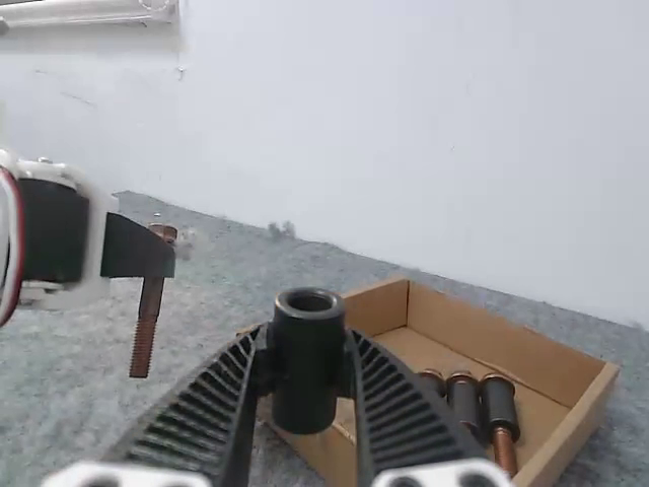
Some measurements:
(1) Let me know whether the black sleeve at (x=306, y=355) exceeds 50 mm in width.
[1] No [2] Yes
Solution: 1
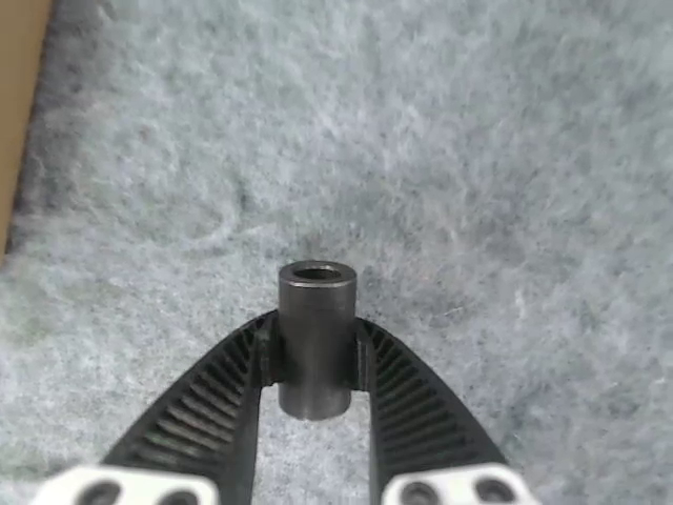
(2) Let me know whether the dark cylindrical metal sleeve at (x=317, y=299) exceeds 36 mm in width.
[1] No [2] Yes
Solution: 1
